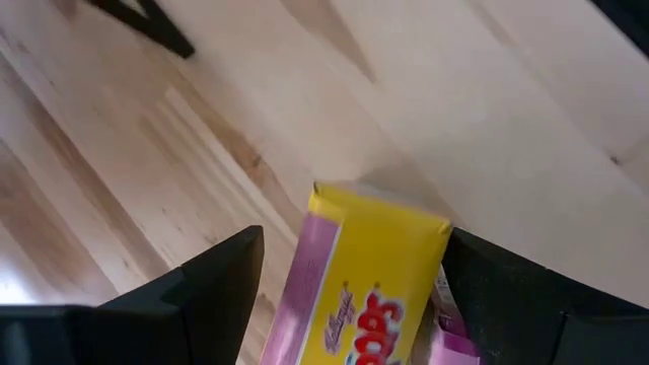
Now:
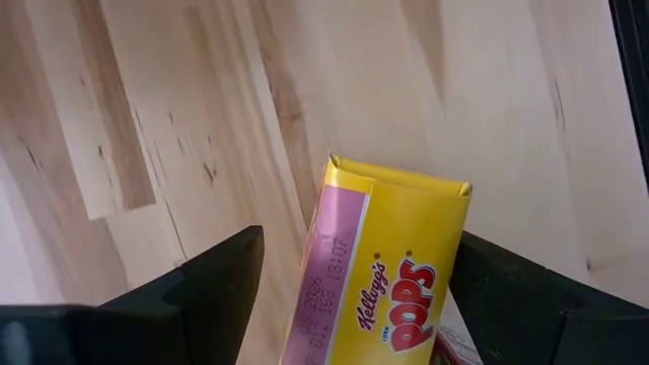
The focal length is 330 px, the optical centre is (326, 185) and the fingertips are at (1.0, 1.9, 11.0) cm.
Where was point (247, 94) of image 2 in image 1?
[211, 163]
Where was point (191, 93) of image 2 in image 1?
[170, 185]
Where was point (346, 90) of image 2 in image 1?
[287, 118]
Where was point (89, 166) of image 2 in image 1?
[120, 273]
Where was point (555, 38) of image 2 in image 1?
out of view
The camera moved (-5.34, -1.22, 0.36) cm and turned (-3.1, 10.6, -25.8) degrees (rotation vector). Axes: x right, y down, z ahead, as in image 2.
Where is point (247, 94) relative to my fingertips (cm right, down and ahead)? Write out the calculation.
Match in image 1: (211, 163)
Lens distortion: small
With the camera's turn undone = (211, 163) rotated by (3.1, -10.6, 25.8) degrees = (166, 76)
Parallax in x = 166 - 247 = -81 px
Pixels from centre = 166 - 326 = -160 px
Depth = (focal length × move right - pixels from centre × move ahead) / parallax = (330 × (-5.34) - (-160) × 0.36) / (-81) = (-1762.2 - (-57.6)) / (-81) = -1704.6 / (-81) = 21.0 cm
Right of the camera = (x - centre x) × depth / focal length = (247 - 326) × 21.0 / 330 = -5.0 cm
Down from the camera = (y - centre y) × depth / focal length = (94 - 185) × 21.0 / 330 = -5.8 cm
Offset = (right, down, depth) - fingertips = (-5.0, -5.8, 21.0) - (1.0, 1.9, 11.0) = (-6.0, -7.7, 10.0) cm
Would the fingertips close on that exact spot? no
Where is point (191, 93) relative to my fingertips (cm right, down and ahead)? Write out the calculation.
Match in image 1: (170, 185)
Lens distortion: small
With the camera's turn undone = (170, 185) rotated by (3.1, -10.6, 25.8) degrees = (110, 76)
Parallax in x = 110 - 191 = -81 px
Pixels from centre = 110 - 326 = -216 px
Depth = (focal length × move right - pixels from centre × move ahead) / parallax = (330 × (-5.34) - (-216) × 0.36) / (-81) = (-1762.2 - (-77.76)) / (-81) = -1684.44 / (-81) = 20.8 cm
Right of the camera = (x - centre x) × depth / focal length = (191 - 326) × 20.8 / 330 = -8.5 cm
Down from the camera = (y - centre y) × depth / focal length = (93 - 185) × 20.8 / 330 = -5.8 cm
Offset = (right, down, depth) - fingertips = (-8.5, -5.8, 20.8) - (1.0, 1.9, 11.0) = (-9.5, -7.7, 9.8) cm
Would the fingertips close on that exact spot? no
